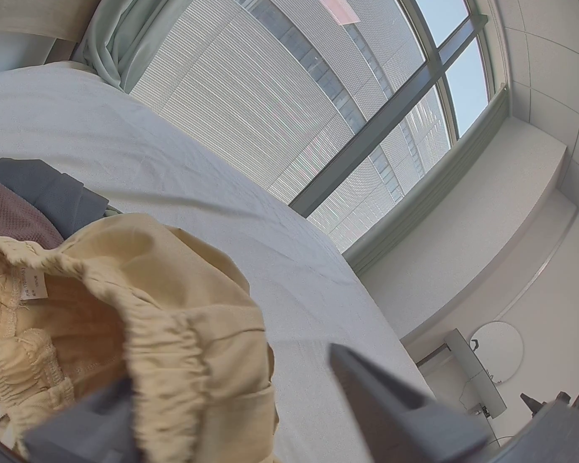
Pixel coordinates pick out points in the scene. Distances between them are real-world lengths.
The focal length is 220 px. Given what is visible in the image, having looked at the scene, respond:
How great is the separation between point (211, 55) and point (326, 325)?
1239mm

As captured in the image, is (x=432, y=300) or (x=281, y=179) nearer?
(x=281, y=179)

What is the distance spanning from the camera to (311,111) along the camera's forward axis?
4.185 ft

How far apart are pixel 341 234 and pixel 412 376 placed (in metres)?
1.316

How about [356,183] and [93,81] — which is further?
[356,183]

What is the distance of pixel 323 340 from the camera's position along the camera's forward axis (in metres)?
0.460

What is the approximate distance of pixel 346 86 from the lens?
126.1 centimetres

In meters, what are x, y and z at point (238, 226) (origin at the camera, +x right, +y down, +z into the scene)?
(-0.133, -0.013, 0.560)

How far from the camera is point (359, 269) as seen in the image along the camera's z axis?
2193 mm

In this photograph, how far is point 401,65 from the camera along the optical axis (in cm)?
131.0

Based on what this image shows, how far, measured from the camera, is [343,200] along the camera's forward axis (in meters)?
1.735

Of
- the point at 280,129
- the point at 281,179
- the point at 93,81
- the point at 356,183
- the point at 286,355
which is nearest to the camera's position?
the point at 286,355

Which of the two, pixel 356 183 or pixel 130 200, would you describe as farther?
pixel 356 183

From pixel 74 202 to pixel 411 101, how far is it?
1.877 meters

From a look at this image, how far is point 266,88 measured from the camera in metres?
1.074

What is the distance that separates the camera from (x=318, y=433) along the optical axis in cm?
24.9

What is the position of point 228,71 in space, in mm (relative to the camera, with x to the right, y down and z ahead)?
(-282, -823, 933)

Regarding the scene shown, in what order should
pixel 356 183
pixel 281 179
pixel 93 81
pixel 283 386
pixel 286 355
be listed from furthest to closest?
pixel 356 183 → pixel 281 179 → pixel 93 81 → pixel 286 355 → pixel 283 386

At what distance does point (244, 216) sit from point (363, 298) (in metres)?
0.813

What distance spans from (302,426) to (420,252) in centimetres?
219.6

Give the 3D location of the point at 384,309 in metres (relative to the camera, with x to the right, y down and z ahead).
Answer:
(0.944, 0.742, 2.004)

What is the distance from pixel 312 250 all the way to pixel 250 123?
0.793m

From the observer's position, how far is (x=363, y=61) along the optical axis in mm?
1194
